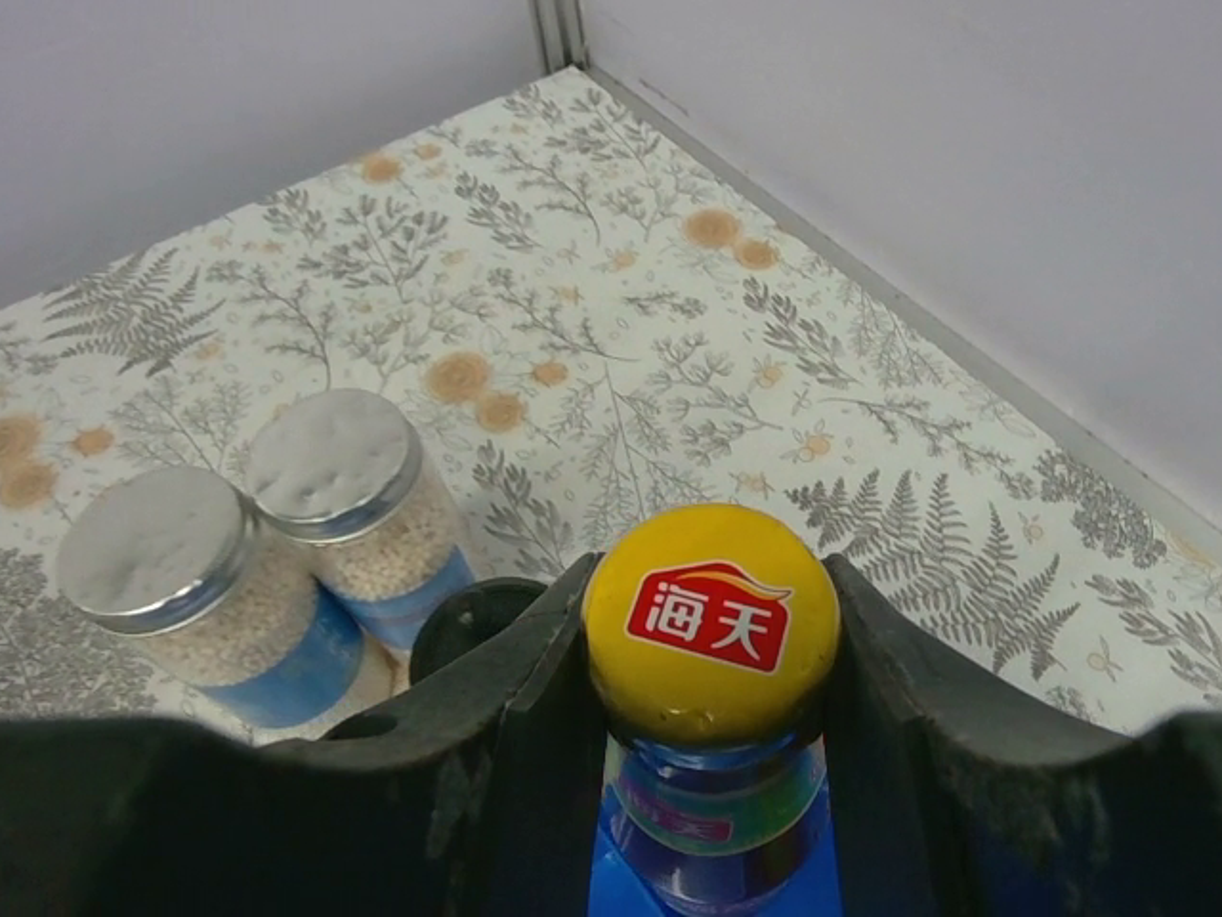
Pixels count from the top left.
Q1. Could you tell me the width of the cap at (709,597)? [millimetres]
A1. Approximately 32 mm.

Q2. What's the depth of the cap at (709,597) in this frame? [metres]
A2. Maybe 0.10 m.

